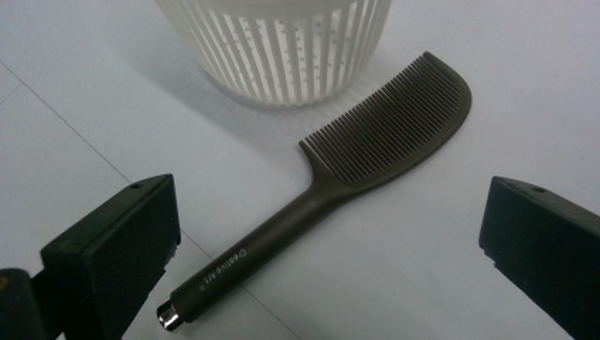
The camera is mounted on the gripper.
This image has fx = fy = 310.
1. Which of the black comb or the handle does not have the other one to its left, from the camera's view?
The handle.
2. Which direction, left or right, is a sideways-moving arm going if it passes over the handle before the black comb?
Right.
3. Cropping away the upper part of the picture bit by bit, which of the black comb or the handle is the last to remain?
The handle.
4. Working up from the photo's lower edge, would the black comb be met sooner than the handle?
No.
